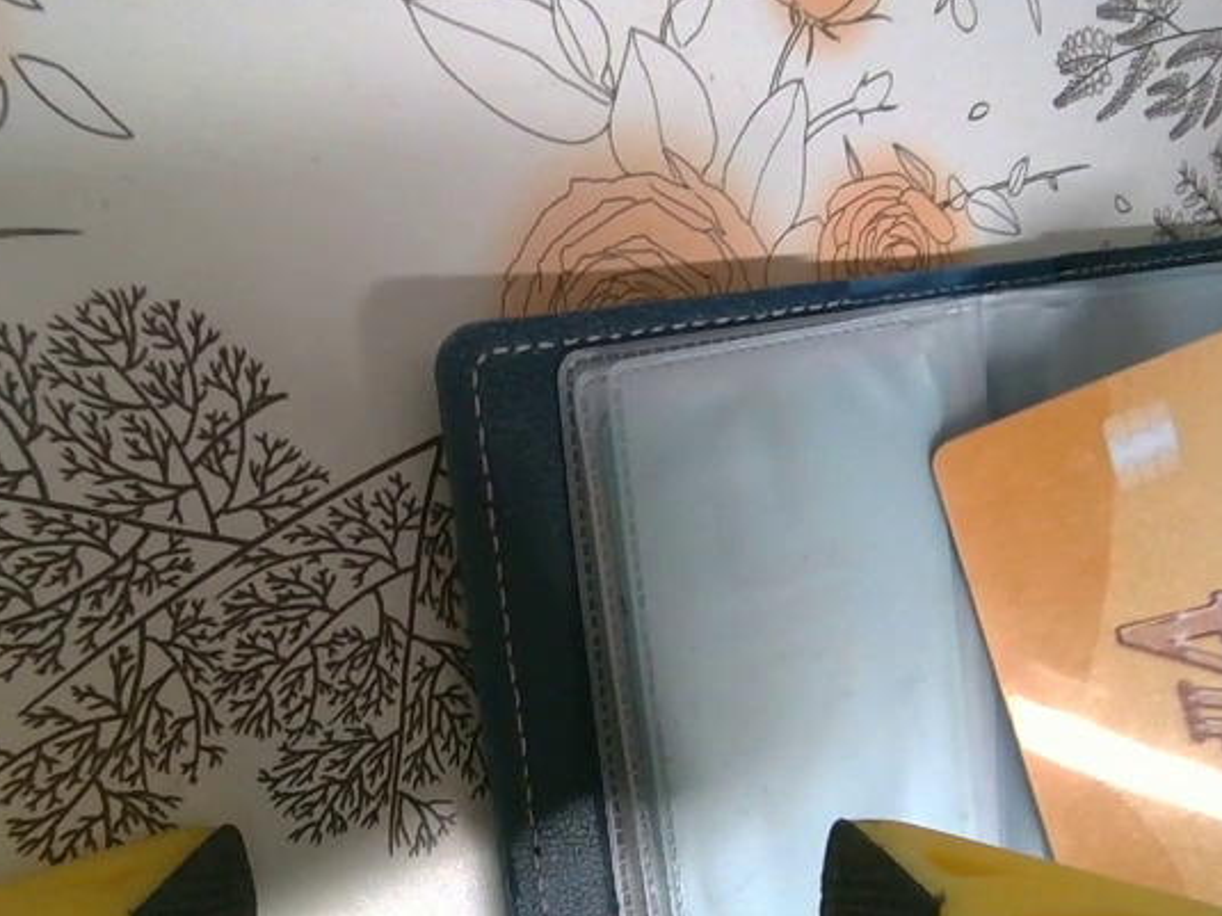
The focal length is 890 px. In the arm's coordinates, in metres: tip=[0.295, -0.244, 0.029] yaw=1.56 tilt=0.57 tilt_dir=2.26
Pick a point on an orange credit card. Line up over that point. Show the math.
Orange credit card: at (1092, 503)
Where the gripper would land: (507, 837)
Error right in the image: about 0.082 m
Error up in the image: about 0.035 m
Image right, in the arm's axes = (cos(yaw), sin(yaw)) = (cos(1.56), sin(1.56)) = (0.011, 1.000)
Image up, in the arm's axes = (-sin(yaw), cos(yaw)) = (-1.000, 0.011)
Move = error right * image right + error up * image up = 0.082 * (0.011, 1.000) + 0.035 * (-1.000, 0.011) = (-0.034, 0.082) m
Target = tip + move = (0.295, -0.244) + (-0.034, 0.082) = (0.261, -0.162) m
Distance to move = sqrt((-0.034)^2 + 0.082^2) = 0.089 m
Lined up before moving (within 0.02 m)? 0.089 >= 0.02, so no
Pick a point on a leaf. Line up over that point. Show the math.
Leaf: at (51, 81)
Where the gripper would land: (507, 837)
Error right in the image: about -0.041 m
Error up in the image: about 0.078 m
Image right, in the arm's axes = (cos(yaw), sin(yaw)) = (cos(1.56), sin(1.56)) = (0.011, 1.000)
Image up, in the arm's axes = (-sin(yaw), cos(yaw)) = (-1.000, 0.011)
Move = error right * image right + error up * image up = -0.041 * (0.011, 1.000) + 0.078 * (-1.000, 0.011) = (-0.078, -0.040) m
Target = tip + move = (0.295, -0.244) + (-0.078, -0.040) = (0.217, -0.284) m
Distance to move = sqrt((-0.078)^2 + (-0.040)^2) = 0.088 m
Lined up before moving (within 0.02 m)? 0.088 >= 0.02, so no
